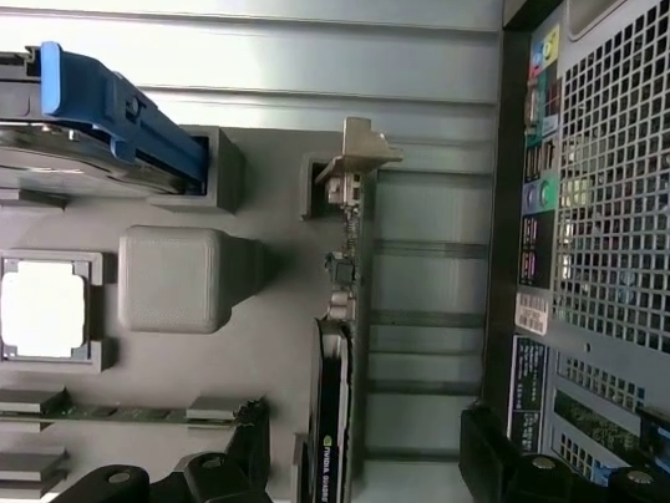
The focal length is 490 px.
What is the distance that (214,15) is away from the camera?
0.915ft

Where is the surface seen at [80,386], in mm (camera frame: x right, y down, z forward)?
(-143, 76, 271)

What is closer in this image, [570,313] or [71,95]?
[71,95]

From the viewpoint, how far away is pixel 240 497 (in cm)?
8.9

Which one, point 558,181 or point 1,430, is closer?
point 558,181

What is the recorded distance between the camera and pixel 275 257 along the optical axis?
0.274 meters

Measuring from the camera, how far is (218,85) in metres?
0.279

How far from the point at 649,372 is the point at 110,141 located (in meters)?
0.180

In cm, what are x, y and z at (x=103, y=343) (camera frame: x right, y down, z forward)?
(-12.6, 5.0, 26.4)

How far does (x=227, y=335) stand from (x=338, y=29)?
0.598 feet

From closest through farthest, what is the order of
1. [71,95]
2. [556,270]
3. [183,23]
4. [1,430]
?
[71,95]
[556,270]
[1,430]
[183,23]

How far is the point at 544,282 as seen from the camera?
0.756 ft

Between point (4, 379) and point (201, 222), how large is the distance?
0.461ft

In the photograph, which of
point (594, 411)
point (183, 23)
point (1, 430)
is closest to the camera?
point (594, 411)

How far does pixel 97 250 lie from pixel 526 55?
25.4 centimetres

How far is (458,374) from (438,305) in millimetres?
42

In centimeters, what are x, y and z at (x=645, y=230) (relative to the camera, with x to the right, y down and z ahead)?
(10.2, -0.7, 15.9)

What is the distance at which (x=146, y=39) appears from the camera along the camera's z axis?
0.279 metres

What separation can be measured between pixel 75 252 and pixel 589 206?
251 millimetres

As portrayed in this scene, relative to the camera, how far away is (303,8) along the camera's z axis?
278mm

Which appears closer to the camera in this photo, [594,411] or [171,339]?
[594,411]

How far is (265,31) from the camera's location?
27.9cm

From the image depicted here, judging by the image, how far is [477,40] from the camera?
0.277 metres
